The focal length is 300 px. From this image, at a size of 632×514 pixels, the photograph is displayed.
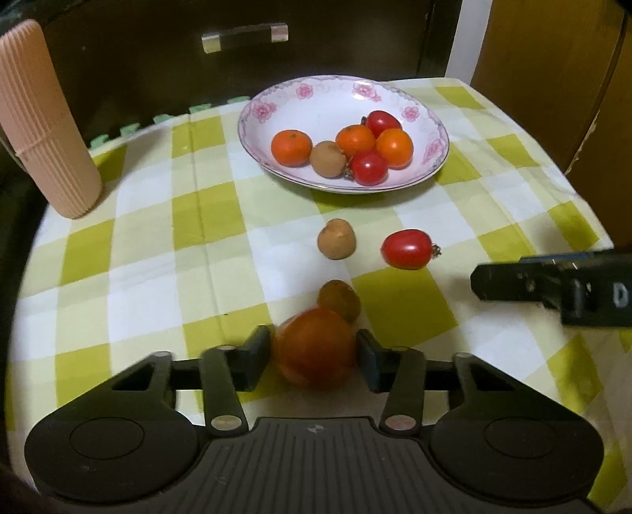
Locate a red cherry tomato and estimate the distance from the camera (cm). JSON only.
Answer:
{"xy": [407, 249], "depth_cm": 18.1}

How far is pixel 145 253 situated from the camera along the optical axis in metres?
0.193

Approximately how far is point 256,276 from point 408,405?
0.139m

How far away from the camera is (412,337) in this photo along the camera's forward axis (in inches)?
6.72

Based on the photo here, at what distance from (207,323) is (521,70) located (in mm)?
928

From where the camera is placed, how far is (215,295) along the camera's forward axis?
18.0 cm

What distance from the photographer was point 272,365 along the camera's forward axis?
15.8 centimetres

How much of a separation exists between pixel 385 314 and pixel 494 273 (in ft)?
0.248

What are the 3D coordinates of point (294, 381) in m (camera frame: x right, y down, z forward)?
(-0.010, 0.052, 0.129)

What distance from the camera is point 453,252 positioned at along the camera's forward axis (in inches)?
7.99

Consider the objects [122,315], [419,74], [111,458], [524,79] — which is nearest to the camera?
[111,458]

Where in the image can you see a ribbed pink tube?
[44, 131]

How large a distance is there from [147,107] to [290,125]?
0.594 ft

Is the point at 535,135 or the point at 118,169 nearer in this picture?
the point at 118,169

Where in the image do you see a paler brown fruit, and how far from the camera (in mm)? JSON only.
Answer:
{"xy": [337, 239], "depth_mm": 182}

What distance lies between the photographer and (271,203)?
220mm

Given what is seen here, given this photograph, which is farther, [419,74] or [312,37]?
[419,74]

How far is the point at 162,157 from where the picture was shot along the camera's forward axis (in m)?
0.246

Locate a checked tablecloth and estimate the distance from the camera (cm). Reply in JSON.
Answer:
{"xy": [158, 245], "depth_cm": 19.6}

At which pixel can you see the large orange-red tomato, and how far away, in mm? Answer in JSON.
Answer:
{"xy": [314, 348], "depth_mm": 125}

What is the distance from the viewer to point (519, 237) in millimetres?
212

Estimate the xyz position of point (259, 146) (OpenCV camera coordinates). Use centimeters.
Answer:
(-4.6, -9.9, 22.6)

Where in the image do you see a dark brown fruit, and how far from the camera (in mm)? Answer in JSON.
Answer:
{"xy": [340, 301], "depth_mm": 161}
